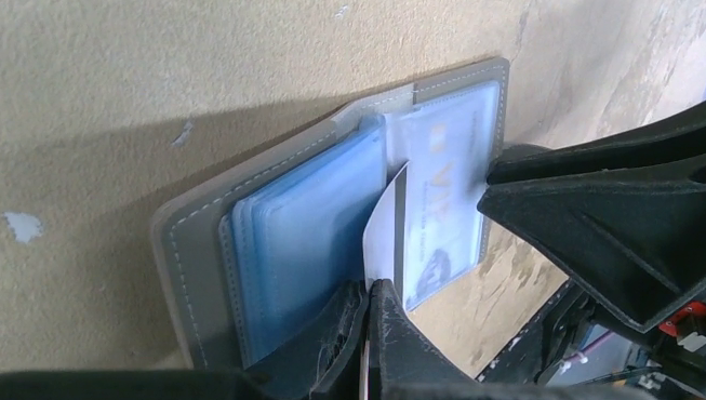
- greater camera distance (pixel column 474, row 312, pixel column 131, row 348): Pixel column 474, row 312
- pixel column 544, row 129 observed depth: 246 mm
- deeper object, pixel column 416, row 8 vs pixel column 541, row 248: Pixel column 541, row 248
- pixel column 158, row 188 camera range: 114 mm
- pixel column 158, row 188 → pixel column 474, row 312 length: 210 mm
